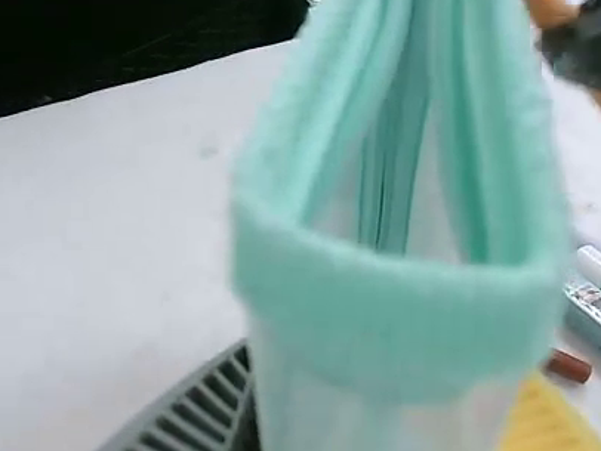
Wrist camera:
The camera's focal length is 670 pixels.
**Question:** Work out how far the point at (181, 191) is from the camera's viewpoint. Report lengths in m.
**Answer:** 0.369 metres

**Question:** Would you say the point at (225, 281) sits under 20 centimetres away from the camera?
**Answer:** no

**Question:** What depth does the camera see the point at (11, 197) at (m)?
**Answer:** 0.377 metres

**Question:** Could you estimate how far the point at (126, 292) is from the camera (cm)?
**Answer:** 32.0 centimetres

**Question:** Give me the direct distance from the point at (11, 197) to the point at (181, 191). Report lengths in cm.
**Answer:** 9.5 centimetres

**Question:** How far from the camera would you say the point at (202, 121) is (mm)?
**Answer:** 417 millimetres

